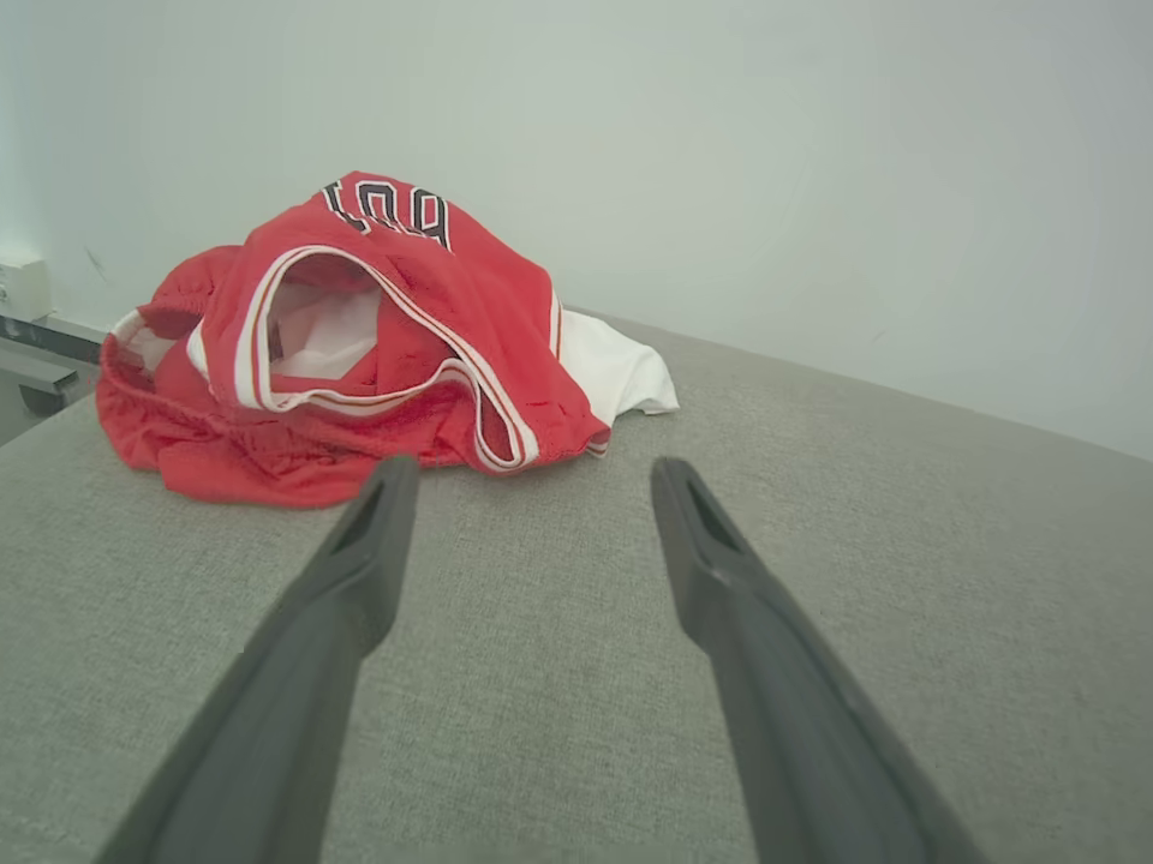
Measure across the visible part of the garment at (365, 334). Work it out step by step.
Physical span: about 24.9 cm
Endpoints: (101, 380), (558, 301)
Apparent span = sqrt((558 - 101)^2 + (380 - 301)^2) = 464 px
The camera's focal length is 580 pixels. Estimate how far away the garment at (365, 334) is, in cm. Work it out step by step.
Distance from the camera = focal length * physical span / apparent span = 580 * 24.9 / 464 = 31.1 cm
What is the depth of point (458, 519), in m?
0.271
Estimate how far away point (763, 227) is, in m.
0.650
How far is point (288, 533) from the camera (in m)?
0.253
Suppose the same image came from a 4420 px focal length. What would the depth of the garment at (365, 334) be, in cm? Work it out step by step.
Distance from the camera = focal length * physical span / apparent span = 4420 * 24.9 / 464 = 237.2 cm
